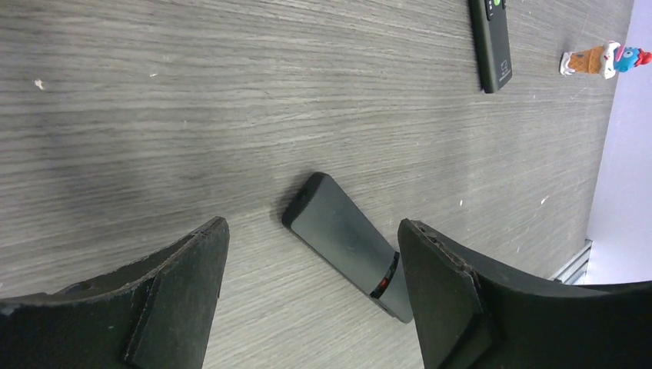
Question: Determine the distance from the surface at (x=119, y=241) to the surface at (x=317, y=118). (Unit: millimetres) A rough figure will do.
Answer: 114 mm.

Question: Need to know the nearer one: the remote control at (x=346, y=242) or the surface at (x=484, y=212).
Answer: The remote control at (x=346, y=242).

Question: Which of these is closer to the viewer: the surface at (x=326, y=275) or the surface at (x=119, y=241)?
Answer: The surface at (x=119, y=241).

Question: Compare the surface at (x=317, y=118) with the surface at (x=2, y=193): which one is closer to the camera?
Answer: The surface at (x=2, y=193).

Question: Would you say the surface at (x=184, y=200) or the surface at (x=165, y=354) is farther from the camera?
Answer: The surface at (x=184, y=200).

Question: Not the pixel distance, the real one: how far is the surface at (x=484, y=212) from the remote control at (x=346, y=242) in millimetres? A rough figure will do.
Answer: 212 mm.

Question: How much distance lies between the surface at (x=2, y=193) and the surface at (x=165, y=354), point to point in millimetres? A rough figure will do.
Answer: 85 mm.

